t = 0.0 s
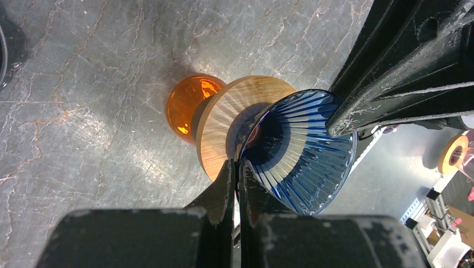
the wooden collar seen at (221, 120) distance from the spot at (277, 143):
0.056 metres.
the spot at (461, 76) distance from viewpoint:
0.116 metres.
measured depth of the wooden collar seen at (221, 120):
0.173 metres.
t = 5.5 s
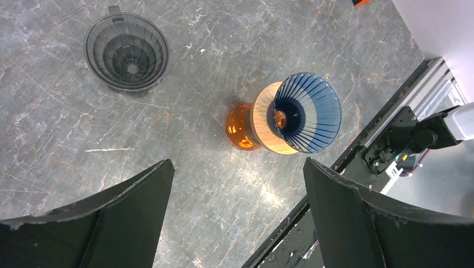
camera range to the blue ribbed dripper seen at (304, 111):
0.336 metres.
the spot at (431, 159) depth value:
0.635 metres.
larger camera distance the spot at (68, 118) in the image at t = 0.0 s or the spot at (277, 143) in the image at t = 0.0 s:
The spot at (68, 118) in the image at t = 0.0 s.
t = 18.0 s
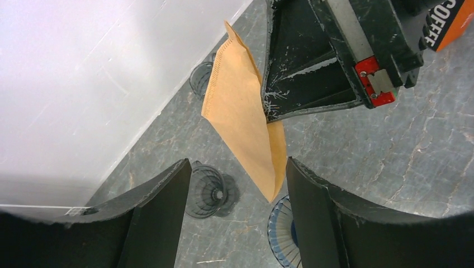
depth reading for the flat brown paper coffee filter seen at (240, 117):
0.185 metres.
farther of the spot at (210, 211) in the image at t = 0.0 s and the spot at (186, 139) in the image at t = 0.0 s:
The spot at (186, 139) in the image at t = 0.0 s.
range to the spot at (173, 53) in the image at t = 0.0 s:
0.277 metres.
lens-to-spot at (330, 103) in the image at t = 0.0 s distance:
0.154 metres.
